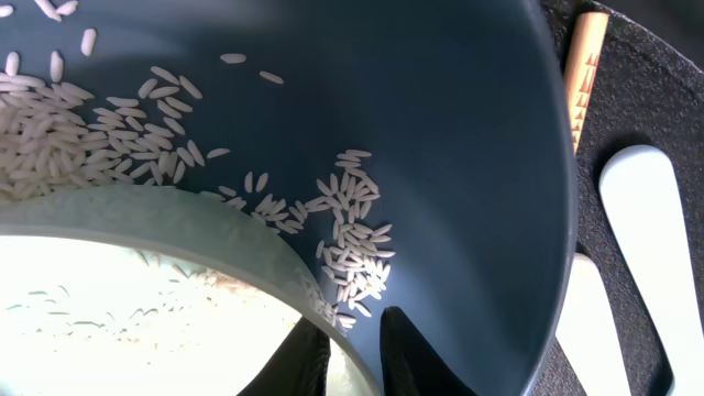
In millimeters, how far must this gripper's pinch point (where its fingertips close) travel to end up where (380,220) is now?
30

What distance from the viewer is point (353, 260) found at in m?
0.106

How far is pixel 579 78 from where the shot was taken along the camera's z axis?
0.322 feet

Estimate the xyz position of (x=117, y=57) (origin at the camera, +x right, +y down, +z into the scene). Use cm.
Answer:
(-5.4, -3.2, 8.0)

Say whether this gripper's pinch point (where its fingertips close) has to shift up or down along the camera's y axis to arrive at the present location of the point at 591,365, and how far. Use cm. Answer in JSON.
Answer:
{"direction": "down", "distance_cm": 2.5}

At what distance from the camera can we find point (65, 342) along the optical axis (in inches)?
4.21

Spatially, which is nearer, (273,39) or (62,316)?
(273,39)

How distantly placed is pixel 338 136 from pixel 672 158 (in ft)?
0.347

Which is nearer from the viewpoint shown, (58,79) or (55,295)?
(58,79)

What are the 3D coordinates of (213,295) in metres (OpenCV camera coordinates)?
(-0.041, 0.028, 0.104)

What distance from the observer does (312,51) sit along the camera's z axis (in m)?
0.082

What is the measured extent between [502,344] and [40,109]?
0.386ft

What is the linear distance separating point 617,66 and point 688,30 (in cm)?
1.9

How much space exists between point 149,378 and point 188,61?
100mm

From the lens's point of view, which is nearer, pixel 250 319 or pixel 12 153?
pixel 12 153

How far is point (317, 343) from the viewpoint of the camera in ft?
0.250

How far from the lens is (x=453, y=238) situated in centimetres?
8.8

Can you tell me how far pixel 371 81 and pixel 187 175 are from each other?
0.172 ft

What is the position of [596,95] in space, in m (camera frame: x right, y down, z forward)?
(0.072, -0.031, 0.105)

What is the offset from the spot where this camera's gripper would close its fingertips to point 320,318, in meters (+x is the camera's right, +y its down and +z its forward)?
(-0.007, -0.007, -0.014)

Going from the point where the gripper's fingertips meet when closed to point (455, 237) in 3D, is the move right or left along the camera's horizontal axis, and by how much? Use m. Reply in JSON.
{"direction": "right", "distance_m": 0.026}

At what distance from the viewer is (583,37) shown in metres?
0.096

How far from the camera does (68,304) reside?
0.334ft

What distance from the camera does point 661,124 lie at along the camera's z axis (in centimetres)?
10.8
